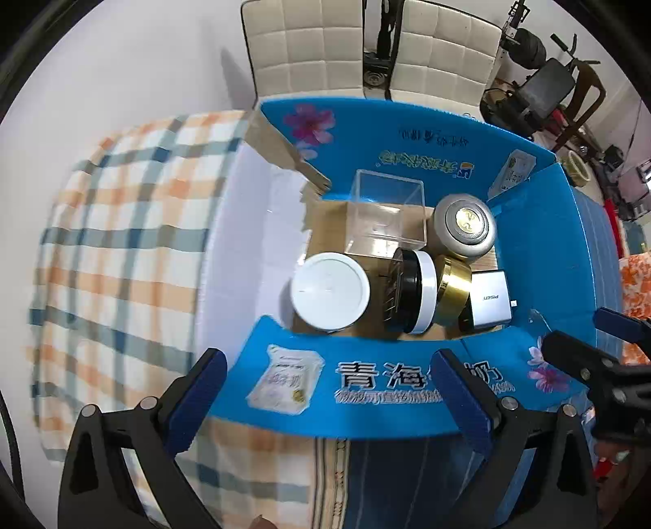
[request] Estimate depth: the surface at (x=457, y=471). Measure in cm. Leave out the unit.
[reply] 19.6
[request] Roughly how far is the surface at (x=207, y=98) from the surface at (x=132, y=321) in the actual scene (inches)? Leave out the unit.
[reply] 32.8
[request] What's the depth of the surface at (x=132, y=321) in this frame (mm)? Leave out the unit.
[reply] 240
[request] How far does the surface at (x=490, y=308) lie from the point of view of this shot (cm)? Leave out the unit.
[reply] 20.3
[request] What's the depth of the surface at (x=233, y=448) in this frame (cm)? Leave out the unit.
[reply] 20.8
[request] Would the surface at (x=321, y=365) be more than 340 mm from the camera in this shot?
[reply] no
